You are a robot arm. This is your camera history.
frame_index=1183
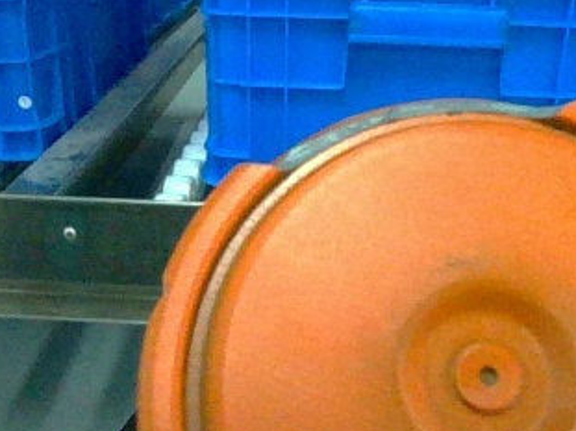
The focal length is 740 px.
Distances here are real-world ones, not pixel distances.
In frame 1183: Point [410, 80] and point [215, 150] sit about 6 inches from each other.
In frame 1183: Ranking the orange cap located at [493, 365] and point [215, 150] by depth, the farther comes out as point [215, 150].
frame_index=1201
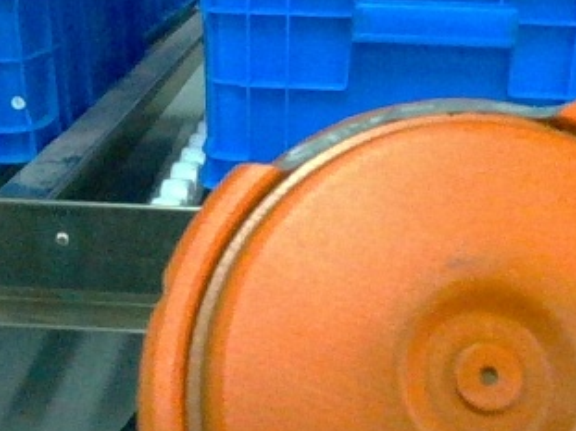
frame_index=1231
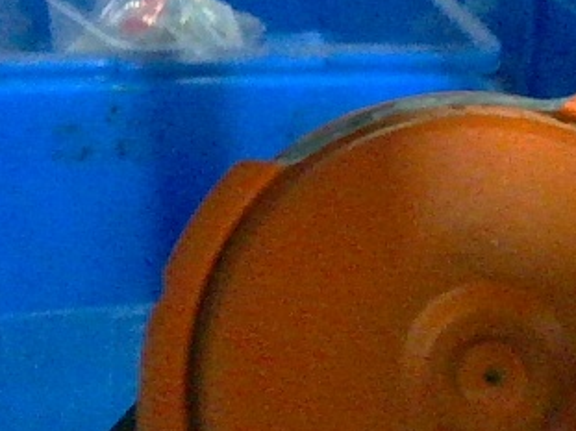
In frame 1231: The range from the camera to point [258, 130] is 17 inches.
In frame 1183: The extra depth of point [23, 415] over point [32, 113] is 10 inches.
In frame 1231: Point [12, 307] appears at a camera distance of 18 inches.
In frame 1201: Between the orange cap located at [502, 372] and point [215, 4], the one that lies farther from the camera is point [215, 4].
